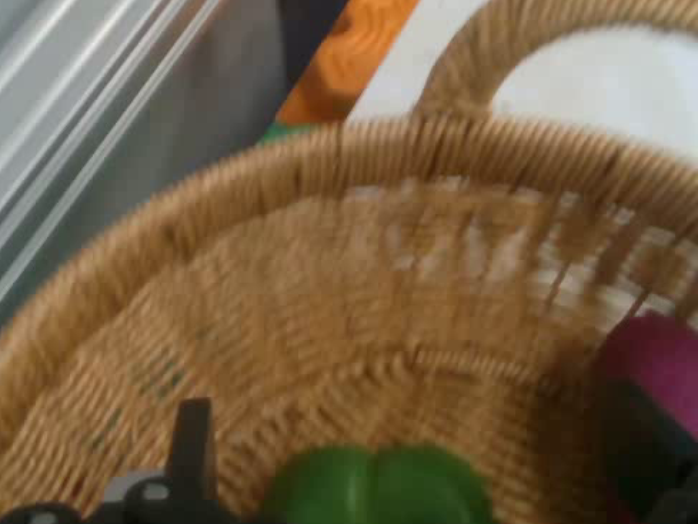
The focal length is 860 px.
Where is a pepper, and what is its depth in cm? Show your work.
Position in the image: (383, 497)
Edges: (260, 504), (490, 501)
Size in pixels = √((490 - 260)² + (504 - 501)²) = 230 px
Actual size ≈ 5.9 cm
Depth = focal length × actual size / size in pixels = 860 × 5.9 / 230 = 22.1 cm
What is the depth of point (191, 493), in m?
0.130
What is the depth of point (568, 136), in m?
0.243
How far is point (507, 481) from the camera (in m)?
0.266
